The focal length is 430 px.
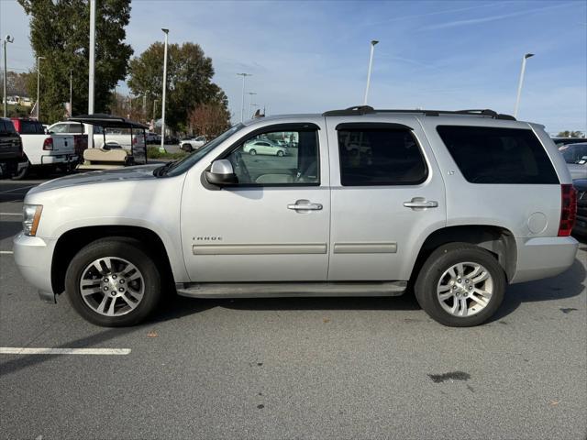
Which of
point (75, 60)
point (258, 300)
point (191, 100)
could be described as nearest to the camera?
point (258, 300)

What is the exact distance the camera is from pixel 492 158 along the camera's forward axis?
3.96 metres

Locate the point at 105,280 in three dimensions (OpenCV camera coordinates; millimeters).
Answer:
(-1645, 524, 3760)

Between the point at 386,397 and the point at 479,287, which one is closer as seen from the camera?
the point at 386,397

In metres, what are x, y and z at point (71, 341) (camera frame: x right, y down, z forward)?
(-1.84, 1.01, 3.58)

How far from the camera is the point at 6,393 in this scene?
2834 mm

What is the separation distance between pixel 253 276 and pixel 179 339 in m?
0.82

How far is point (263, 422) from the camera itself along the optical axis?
2.63 m

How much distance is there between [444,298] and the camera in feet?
13.0

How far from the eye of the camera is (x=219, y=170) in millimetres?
3471

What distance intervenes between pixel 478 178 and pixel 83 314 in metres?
3.71

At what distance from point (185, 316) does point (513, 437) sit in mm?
2819

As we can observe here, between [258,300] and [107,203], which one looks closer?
[107,203]

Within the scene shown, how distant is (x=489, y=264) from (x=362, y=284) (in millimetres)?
1160

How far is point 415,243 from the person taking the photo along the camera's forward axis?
378 cm

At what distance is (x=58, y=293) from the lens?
3830mm

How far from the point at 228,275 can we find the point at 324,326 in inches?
39.3

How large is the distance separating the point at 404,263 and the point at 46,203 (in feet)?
10.2

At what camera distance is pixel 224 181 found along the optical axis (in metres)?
3.54

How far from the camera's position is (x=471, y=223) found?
3818 millimetres

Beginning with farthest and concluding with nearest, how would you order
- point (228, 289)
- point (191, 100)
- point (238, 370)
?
point (191, 100) → point (228, 289) → point (238, 370)

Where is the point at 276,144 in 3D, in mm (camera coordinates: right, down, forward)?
(-154, -688, 3916)

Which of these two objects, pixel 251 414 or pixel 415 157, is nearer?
pixel 251 414
